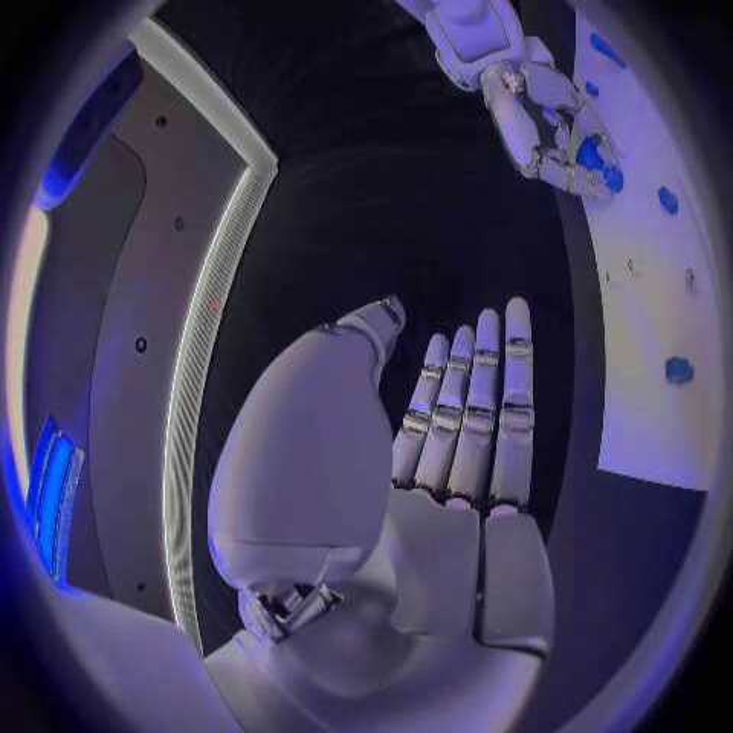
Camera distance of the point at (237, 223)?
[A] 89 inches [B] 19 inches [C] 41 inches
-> [C] 41 inches
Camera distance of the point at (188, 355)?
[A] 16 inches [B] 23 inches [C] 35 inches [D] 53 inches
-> [C] 35 inches
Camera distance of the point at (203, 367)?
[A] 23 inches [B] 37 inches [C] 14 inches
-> [B] 37 inches
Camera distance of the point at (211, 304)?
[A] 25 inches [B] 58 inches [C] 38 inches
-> [C] 38 inches
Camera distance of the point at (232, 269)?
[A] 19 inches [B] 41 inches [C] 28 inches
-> [B] 41 inches
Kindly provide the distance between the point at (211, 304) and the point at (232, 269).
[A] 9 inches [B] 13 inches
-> [A] 9 inches
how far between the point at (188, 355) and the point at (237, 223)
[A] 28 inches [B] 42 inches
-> [A] 28 inches
